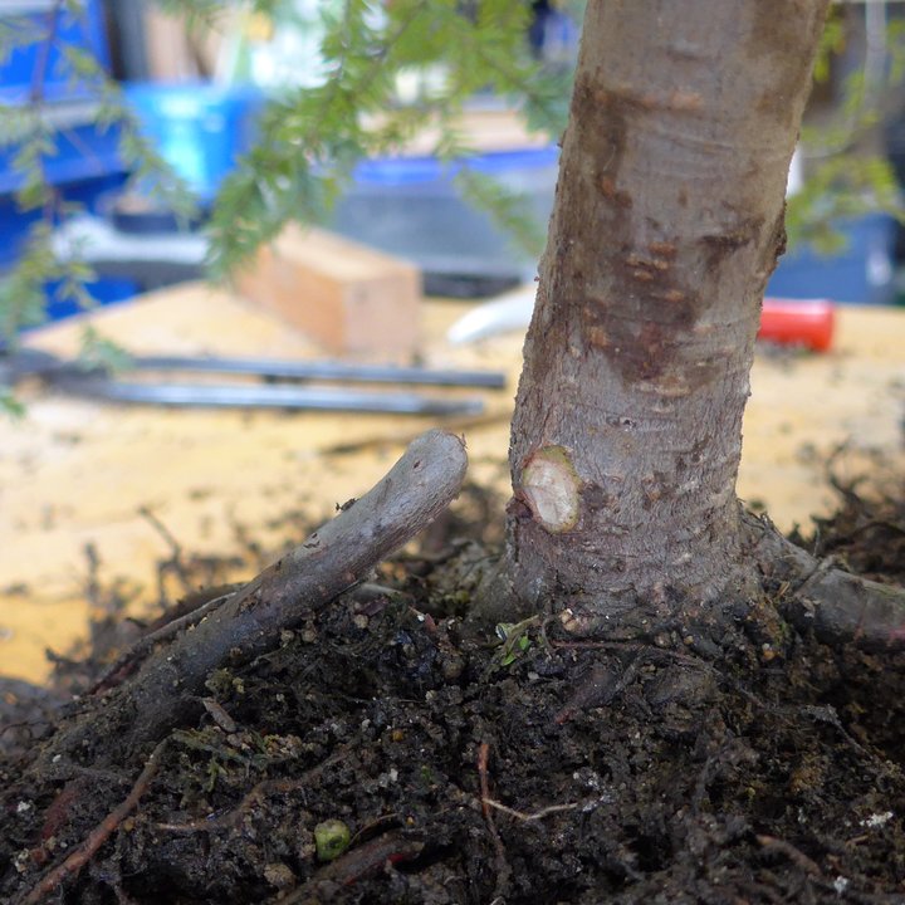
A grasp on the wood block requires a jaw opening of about 6 centimeters.
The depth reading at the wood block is 88 centimeters.
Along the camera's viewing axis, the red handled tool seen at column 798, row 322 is 86 centimeters out.
